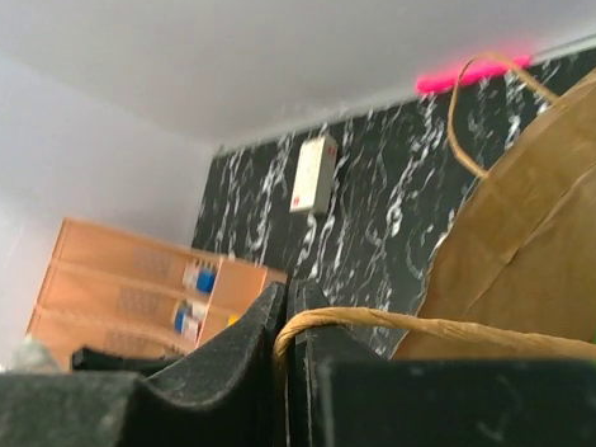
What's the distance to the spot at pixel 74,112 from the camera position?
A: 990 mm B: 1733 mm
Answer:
A
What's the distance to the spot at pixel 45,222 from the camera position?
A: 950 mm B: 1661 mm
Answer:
A
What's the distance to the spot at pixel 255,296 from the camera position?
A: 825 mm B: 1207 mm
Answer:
A
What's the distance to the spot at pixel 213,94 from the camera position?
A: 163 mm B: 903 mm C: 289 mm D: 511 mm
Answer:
B
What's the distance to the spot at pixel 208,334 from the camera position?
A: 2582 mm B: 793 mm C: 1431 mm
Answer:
B
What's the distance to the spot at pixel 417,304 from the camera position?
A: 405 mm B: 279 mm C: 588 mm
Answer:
C
